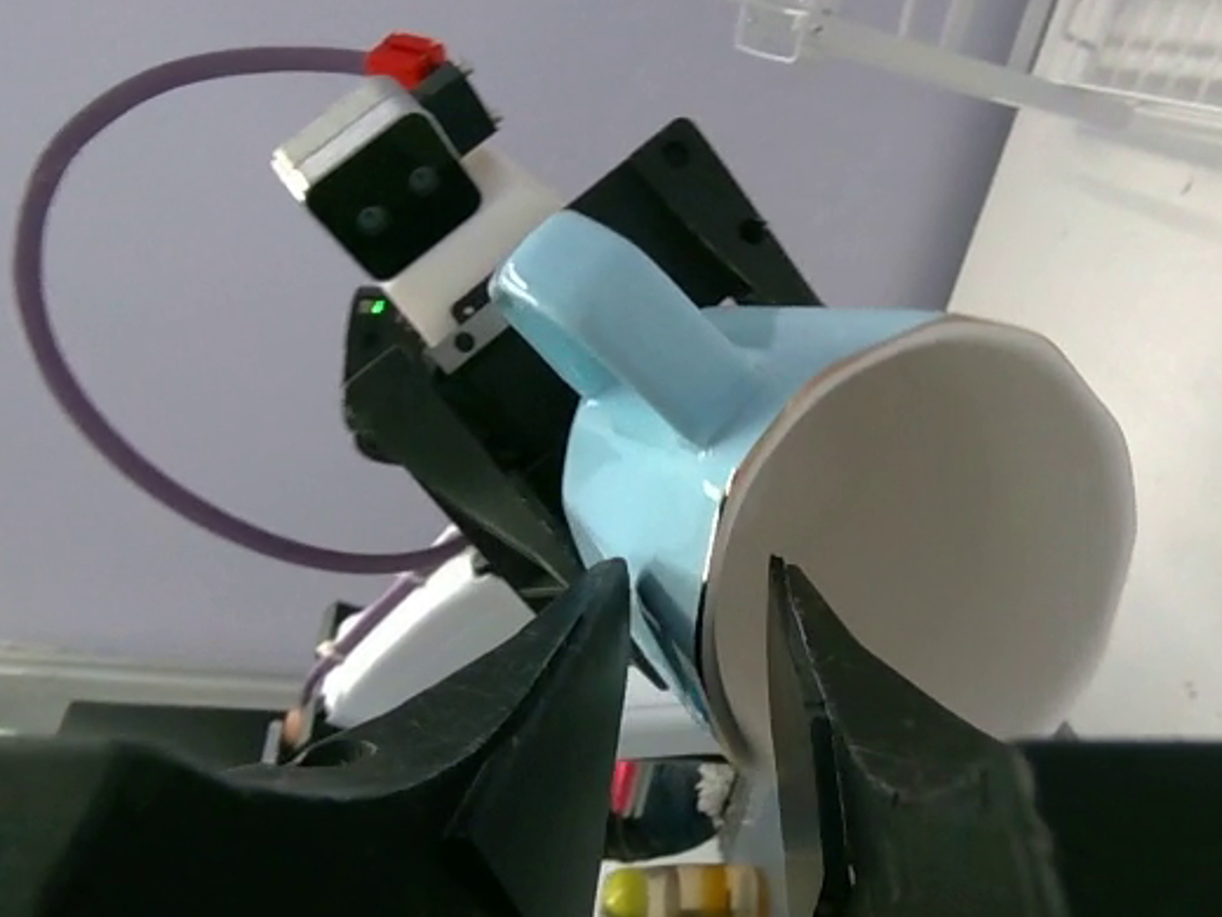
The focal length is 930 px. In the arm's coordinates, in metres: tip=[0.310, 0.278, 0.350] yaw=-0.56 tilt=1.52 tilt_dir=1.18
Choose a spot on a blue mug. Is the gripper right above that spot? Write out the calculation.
Blue mug: at (743, 433)
Spot straight below the gripper: (1043, 622)
Offset right in the picture: about 0.026 m (as if seen from straight overhead; perspective puts the point's pixel left of the landing spot)
Offset up in the picture: about 0.011 m
Picture right, in the arm's axes = (cos(yaw), sin(yaw)) = (cos(-0.56), sin(-0.56)) = (0.847, -0.531)
Picture up, in the arm's axes = (-sin(yaw), cos(yaw)) = (0.531, 0.847)
Move = offset right * picture right + offset up * picture up = 0.026 * (0.847, -0.531) + 0.011 * (0.531, 0.847) = (0.028, -0.004) m
New position = tip + move = (0.310, 0.278) + (0.028, -0.004) = (0.338, 0.274) m
Length of the move = sqrt(0.028^2 + (-0.004)^2) = 0.028 m
Lined up (within 0.02 m)? 0.028 >= 0.02, so no
